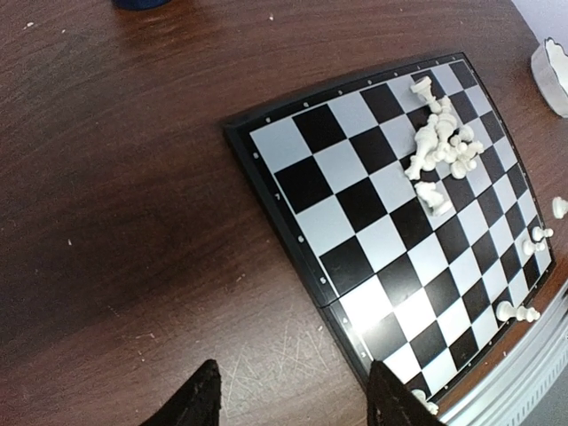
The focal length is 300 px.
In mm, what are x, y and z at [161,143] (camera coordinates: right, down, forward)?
(-95, -57, 198)

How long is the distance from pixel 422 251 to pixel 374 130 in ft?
0.334

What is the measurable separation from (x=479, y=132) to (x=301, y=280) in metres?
0.226

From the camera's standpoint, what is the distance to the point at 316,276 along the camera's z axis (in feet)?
0.647

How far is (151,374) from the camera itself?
0.179m

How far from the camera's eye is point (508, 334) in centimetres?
25.6

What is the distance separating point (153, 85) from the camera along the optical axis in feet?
0.657

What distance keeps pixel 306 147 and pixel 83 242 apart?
0.175 metres

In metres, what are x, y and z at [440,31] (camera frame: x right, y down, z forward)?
(0.178, -0.228, 0.279)

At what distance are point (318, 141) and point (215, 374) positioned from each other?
0.548 ft

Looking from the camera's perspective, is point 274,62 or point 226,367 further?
point 274,62

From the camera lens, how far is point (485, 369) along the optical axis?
0.244m

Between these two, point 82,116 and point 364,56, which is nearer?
point 82,116

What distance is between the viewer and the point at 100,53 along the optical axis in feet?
0.629

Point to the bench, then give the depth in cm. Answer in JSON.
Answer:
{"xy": [133, 222], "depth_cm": 18.9}

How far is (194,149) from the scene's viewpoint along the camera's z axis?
0.203 m

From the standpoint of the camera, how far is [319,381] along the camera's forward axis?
0.674ft

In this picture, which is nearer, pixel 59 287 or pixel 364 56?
pixel 59 287
